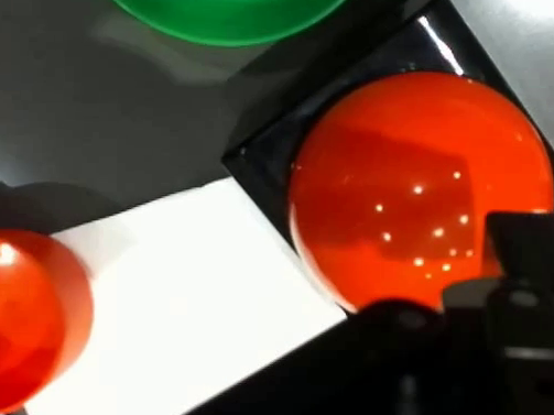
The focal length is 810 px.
Tell me if the point at (260, 198) is farther away than the point at (436, 124). Yes
Please compare the point at (272, 210) and the point at (512, 141) and say which is nearer to the camera. point at (512, 141)
I'd like the distance from the camera to the point at (282, 126). I need it in centimeters. Digits only. 27.7
How far do you reckon the point at (512, 141) is from the point at (260, 198)? I need it in centimeters. Digits only. 9.2
